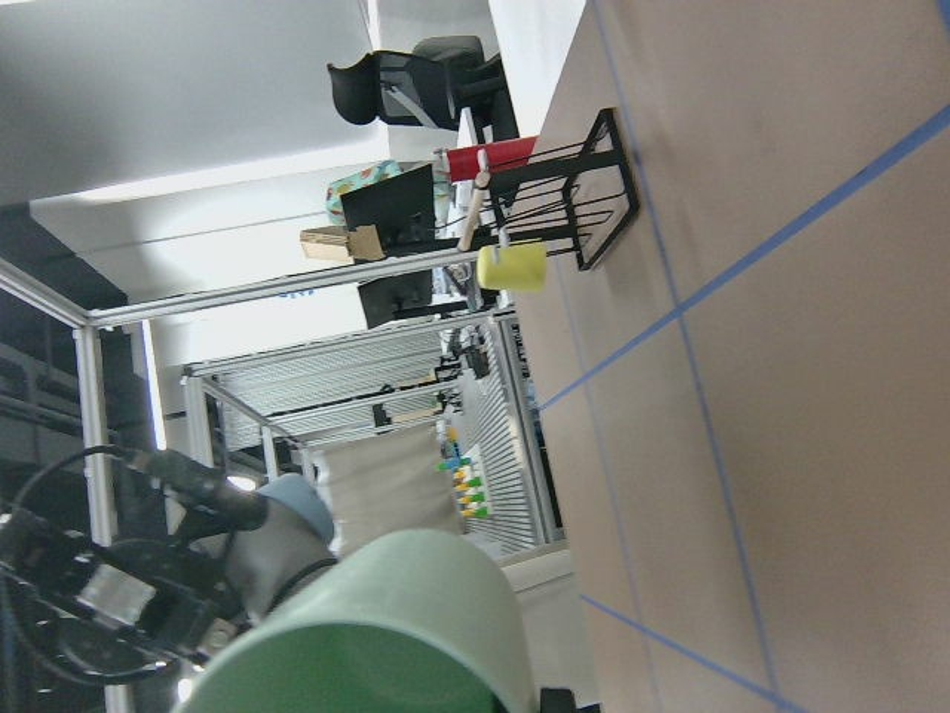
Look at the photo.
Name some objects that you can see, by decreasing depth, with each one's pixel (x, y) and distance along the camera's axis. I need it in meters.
- black wire dish rack: [579, 198], 0.971 m
- yellow cup: [517, 266], 0.917 m

